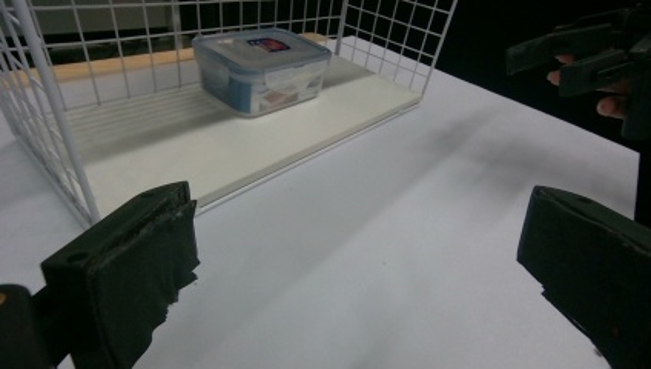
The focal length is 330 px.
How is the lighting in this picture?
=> Rather dim, with soft shadows.
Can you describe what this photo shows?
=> A clear plastic container with a lid sits on a white board inside a white wire rack on a white table, with dark gripper fingers in the foreground.
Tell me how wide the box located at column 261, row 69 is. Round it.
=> ~13 centimetres
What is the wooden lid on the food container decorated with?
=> The container's lid isn't wooden; it's see-through plastic with a dark label on it.
